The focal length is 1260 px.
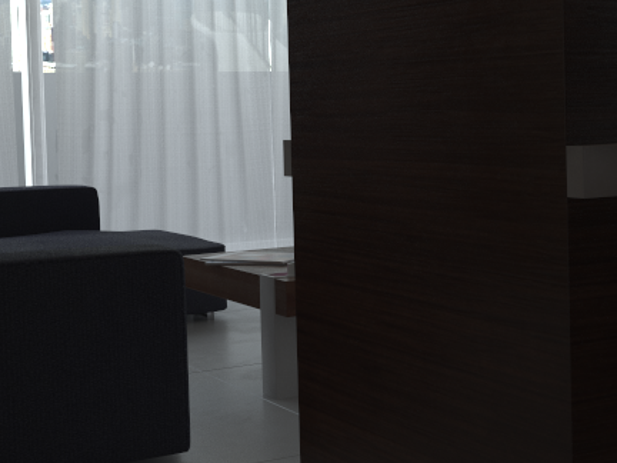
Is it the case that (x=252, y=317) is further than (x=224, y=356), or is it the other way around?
(x=252, y=317)

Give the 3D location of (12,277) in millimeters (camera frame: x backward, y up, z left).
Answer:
(-2761, -96, 623)

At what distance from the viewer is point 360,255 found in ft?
6.14

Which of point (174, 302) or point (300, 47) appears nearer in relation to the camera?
point (300, 47)

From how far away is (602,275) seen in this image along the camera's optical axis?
145cm

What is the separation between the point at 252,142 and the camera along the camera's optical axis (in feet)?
21.6

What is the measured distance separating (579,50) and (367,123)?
0.47 meters

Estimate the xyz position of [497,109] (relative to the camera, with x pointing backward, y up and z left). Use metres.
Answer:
(-1.53, 0.15, -0.23)

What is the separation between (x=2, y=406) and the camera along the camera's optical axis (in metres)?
2.77

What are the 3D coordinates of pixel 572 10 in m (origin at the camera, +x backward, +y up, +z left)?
(-1.40, 0.25, -0.30)

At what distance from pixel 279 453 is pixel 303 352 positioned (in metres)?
1.02

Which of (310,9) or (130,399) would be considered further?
(130,399)

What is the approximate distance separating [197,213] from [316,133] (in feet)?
14.8

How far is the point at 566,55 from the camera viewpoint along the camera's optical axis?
1402 mm

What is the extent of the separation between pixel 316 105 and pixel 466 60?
431 mm

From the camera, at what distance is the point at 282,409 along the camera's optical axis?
347 centimetres

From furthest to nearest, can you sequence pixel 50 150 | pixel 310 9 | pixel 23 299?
1. pixel 50 150
2. pixel 23 299
3. pixel 310 9

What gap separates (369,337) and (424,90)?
40 centimetres

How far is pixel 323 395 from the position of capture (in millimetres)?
2015

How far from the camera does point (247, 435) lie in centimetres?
322

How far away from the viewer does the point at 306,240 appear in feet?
6.67

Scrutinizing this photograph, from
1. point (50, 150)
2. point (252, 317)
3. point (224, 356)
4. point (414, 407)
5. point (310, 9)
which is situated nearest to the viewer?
point (414, 407)

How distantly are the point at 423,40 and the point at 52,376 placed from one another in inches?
57.3
